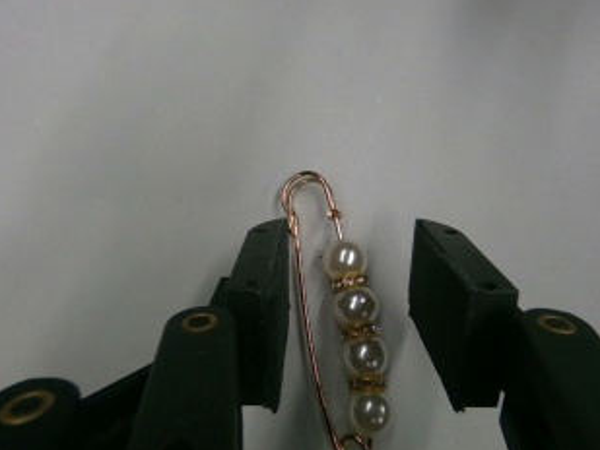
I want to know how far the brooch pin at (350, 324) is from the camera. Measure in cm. Somewhere near 11 centimeters.
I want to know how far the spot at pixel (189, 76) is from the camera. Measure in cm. Somewhere near 14 centimeters.
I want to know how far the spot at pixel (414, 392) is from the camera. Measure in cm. Somewhere near 11 centimeters.
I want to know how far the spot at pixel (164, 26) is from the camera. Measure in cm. Somewhere near 15 centimeters.
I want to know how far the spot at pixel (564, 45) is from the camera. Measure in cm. Somewhere near 15 centimeters.
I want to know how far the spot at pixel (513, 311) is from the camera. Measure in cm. Somewhere near 7 centimeters.
